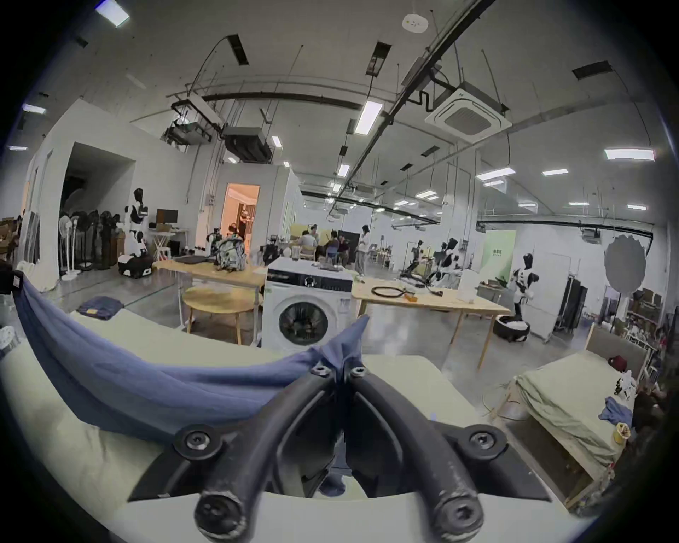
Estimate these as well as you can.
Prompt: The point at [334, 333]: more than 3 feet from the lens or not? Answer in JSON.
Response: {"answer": true}

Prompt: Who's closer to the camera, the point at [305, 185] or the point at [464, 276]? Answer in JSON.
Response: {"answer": "point at [464, 276]"}

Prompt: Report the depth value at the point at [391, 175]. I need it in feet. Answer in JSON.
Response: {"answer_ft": 27.1}

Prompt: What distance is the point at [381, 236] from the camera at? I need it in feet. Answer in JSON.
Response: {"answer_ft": 25.6}

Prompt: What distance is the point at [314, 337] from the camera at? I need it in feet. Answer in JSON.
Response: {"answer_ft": 4.7}

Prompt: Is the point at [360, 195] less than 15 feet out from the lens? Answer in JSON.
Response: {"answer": false}

